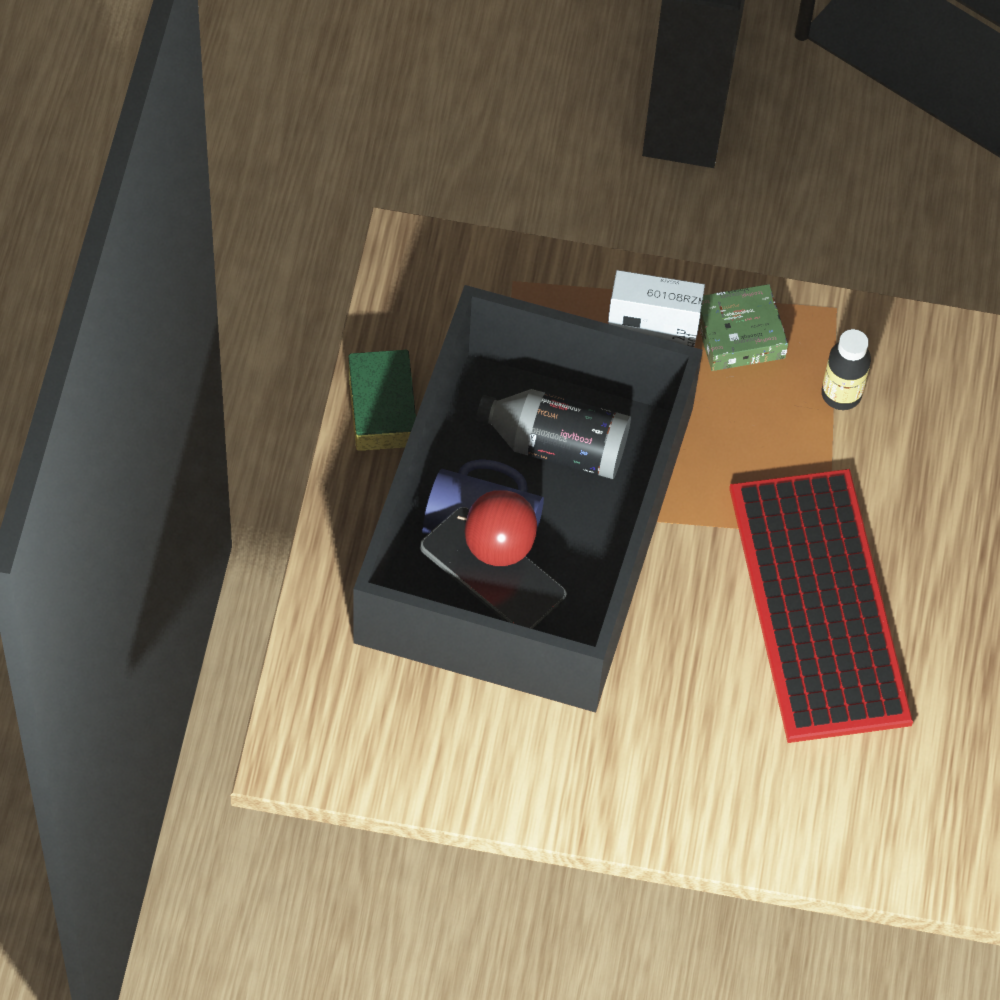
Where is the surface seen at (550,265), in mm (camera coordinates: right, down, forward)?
(55, -257, 3787)

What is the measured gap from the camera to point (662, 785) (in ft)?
11.43

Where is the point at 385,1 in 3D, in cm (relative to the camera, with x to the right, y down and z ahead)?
(-16.8, -72.9, 504.6)

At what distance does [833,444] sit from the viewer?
368.8 centimetres

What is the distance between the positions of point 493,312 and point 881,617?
0.52 m

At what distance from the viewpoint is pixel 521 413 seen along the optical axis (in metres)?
3.61

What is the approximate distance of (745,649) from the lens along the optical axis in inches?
140.29

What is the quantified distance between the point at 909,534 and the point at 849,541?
72 millimetres

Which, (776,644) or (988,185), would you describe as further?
(988,185)

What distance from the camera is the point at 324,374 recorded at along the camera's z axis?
472.9 centimetres

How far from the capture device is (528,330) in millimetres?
3644

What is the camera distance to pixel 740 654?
356.0cm

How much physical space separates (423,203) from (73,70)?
1.808 ft

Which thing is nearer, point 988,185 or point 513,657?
point 513,657

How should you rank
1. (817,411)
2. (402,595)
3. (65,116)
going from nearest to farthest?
(402,595)
(817,411)
(65,116)

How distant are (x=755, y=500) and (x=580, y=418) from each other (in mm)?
205

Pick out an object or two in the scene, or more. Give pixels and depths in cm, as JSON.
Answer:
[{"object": "keyboard", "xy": [820, 606], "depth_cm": 357.4}]

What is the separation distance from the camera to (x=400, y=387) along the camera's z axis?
143.97 inches
